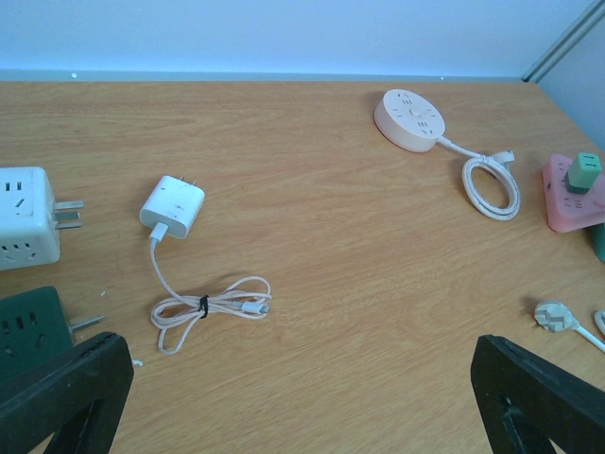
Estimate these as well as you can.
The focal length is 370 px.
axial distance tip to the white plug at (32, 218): 15 cm
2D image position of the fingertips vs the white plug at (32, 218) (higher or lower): lower
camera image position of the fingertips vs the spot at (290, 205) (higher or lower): lower
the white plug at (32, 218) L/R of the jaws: left
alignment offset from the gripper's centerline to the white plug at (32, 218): 18 cm to the left, 3 cm down
